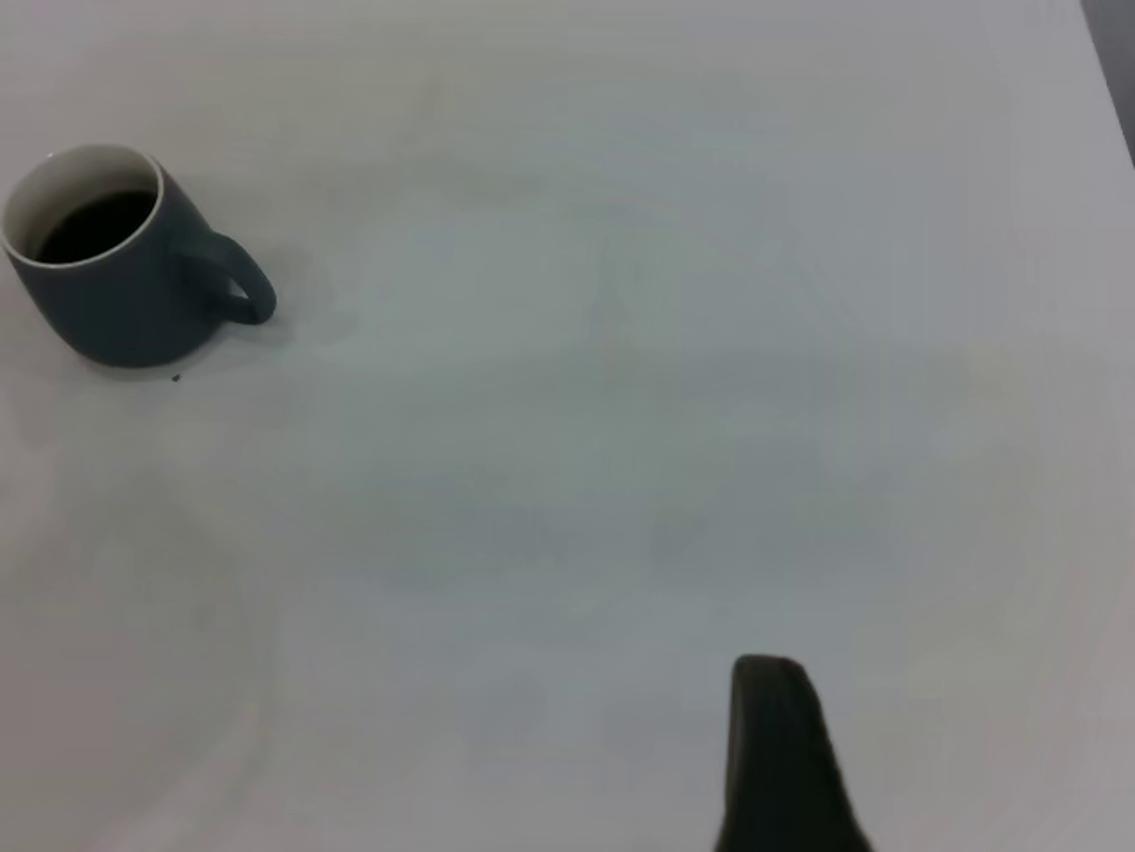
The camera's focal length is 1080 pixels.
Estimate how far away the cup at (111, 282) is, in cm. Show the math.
Actual size ~ 9.1 cm
Opposite edges: (59, 335), (191, 203)
Size in the image = sqrt((191 - 59)**2 + (335 - 203)**2) = 187 px
Depth = focal length * actual size / size in the image = 1080 * 9.1 / 187 = 52.6 cm
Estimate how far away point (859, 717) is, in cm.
46.1
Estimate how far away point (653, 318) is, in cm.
56.3
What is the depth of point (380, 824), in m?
0.45
